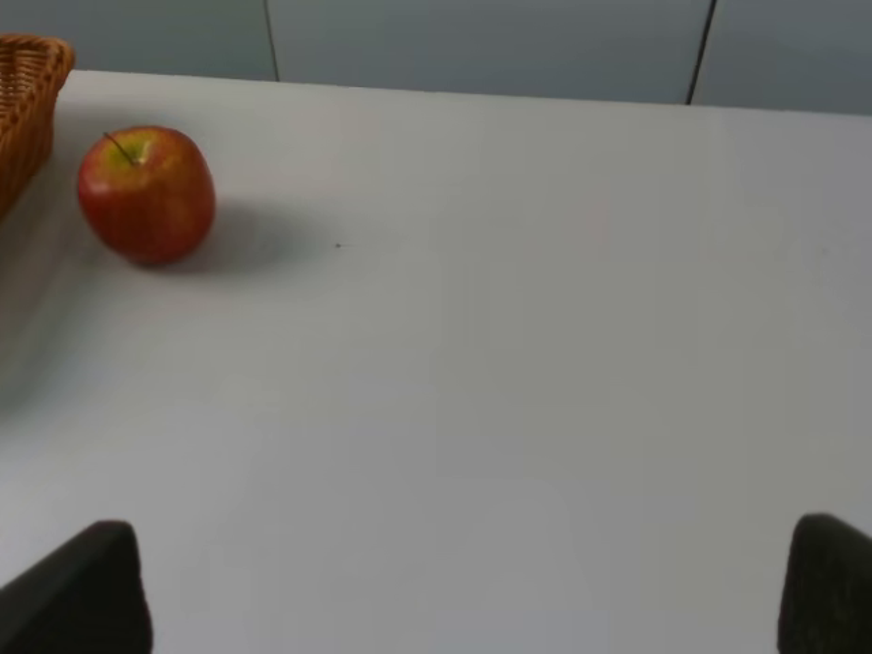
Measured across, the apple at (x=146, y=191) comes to 7.6 centimetres.
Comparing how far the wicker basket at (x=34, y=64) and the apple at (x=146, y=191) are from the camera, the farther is the wicker basket.
